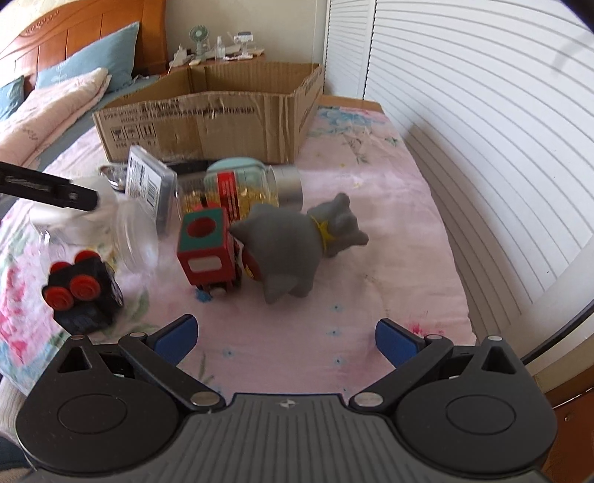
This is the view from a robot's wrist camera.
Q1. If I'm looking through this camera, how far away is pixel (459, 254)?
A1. ~392 millimeters

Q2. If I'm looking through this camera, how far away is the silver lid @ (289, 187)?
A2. ~195 millimeters

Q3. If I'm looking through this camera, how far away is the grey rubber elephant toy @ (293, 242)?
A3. ~151 millimeters

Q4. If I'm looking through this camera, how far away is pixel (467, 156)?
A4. ~340 millimeters

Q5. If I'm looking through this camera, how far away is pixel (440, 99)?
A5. ~377 millimeters

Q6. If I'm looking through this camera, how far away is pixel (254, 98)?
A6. ~216 millimeters

